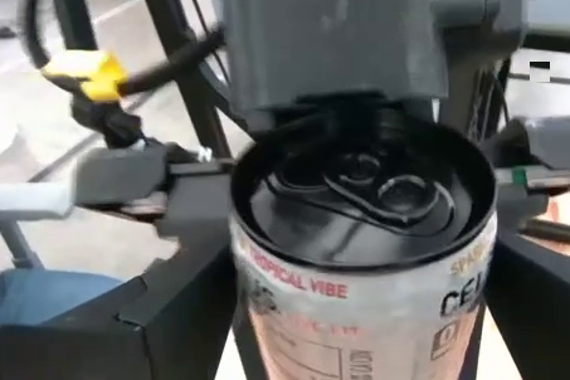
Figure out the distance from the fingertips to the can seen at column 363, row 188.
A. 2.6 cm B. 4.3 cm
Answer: A
